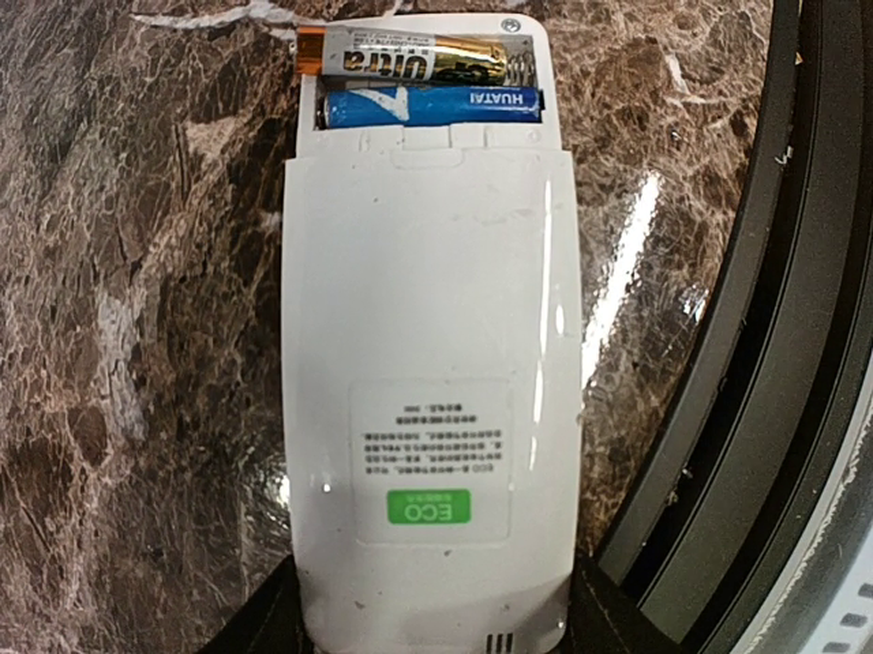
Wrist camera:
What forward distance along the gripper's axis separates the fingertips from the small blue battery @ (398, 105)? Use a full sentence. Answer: Depth-wise, along the approach, the small blue battery @ (398, 105) lies in front of the fingers by 3.1 cm.
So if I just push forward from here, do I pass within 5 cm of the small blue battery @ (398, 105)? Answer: nope
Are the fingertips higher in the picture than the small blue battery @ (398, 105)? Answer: Nope.
